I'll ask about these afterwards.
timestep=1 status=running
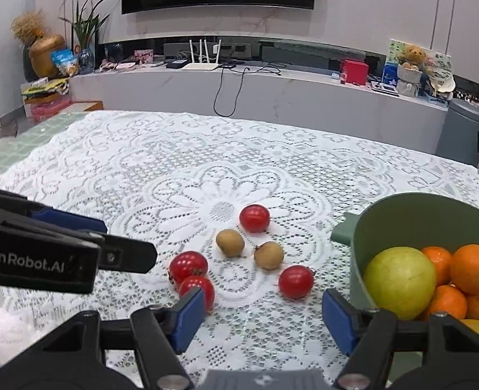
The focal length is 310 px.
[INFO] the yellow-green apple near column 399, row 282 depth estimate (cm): 20.0
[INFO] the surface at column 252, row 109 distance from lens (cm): 165.8
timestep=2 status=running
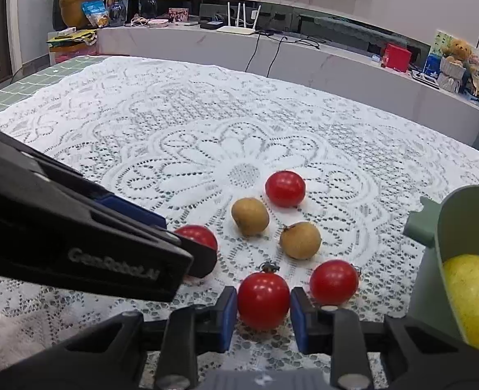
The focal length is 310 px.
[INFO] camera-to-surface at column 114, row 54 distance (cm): 183.6
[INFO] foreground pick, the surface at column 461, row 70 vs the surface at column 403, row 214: surface at column 403, row 214
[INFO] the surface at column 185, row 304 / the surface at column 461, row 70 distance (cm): 172.1
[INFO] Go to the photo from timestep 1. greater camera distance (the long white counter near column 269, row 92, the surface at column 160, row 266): long white counter near column 269, row 92
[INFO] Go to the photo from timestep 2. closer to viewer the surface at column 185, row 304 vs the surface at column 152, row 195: surface at column 185, row 304
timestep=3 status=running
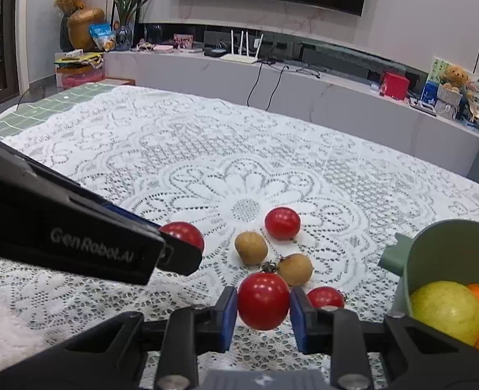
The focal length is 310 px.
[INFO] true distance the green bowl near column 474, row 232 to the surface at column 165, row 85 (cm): 189.5
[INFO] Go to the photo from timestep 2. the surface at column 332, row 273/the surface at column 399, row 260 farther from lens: surface at column 399, row 260
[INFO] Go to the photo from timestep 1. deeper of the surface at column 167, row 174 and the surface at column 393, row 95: surface at column 393, row 95
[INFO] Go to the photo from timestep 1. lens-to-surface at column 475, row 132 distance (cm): 110.5
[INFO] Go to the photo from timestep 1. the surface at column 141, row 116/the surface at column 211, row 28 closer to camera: surface at column 141, row 116
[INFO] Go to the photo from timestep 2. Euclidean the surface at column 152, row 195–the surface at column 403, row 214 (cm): 22.8
